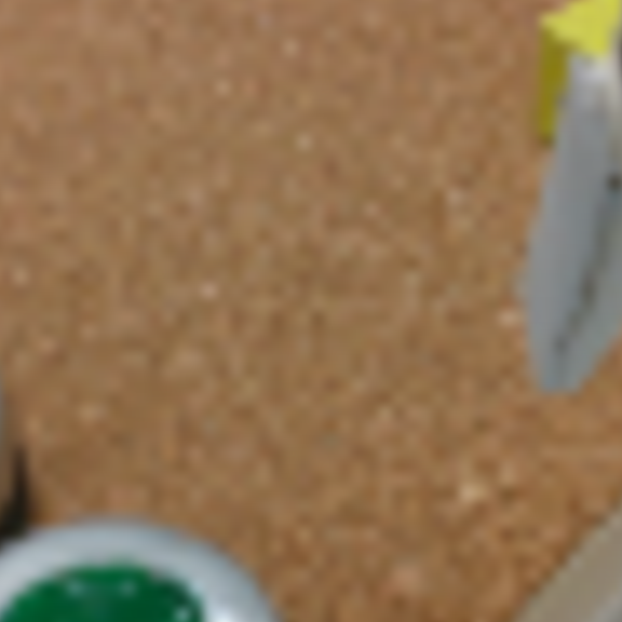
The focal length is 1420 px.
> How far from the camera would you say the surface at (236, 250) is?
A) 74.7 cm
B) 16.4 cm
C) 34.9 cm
C) 34.9 cm
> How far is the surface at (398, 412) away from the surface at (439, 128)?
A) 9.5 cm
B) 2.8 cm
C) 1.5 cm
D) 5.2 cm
A) 9.5 cm
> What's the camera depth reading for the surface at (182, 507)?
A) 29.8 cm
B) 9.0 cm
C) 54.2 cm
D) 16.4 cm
A) 29.8 cm
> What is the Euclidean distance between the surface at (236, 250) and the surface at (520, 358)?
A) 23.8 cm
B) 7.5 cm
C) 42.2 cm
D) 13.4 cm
B) 7.5 cm
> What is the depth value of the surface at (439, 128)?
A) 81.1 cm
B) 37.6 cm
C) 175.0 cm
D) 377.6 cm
B) 37.6 cm
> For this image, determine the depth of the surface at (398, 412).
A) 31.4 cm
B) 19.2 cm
A) 31.4 cm
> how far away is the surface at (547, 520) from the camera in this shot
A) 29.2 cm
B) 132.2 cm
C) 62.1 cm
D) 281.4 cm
A) 29.2 cm
